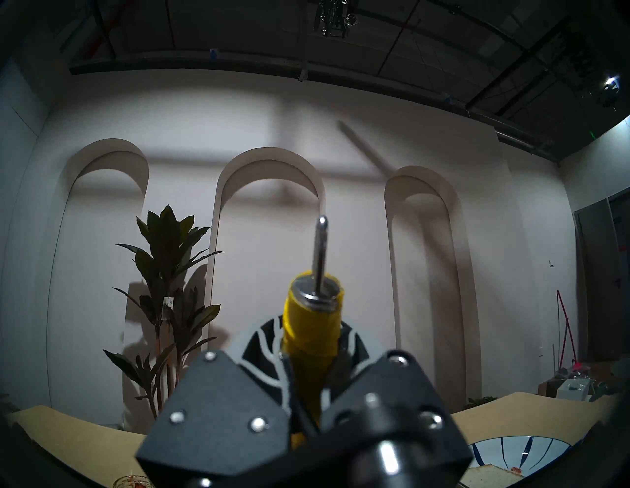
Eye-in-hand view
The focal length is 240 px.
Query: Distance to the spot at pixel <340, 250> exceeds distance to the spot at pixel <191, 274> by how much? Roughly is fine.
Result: 24 cm.
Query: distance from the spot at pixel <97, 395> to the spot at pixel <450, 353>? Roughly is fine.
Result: 273 cm.
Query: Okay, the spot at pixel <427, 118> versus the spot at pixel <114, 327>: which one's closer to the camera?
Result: The spot at pixel <114, 327>.
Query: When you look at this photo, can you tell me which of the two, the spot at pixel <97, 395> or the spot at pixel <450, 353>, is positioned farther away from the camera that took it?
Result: The spot at pixel <450, 353>.
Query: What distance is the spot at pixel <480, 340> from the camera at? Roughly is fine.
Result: 174 cm.
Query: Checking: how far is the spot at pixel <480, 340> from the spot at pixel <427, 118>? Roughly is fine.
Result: 213 cm.
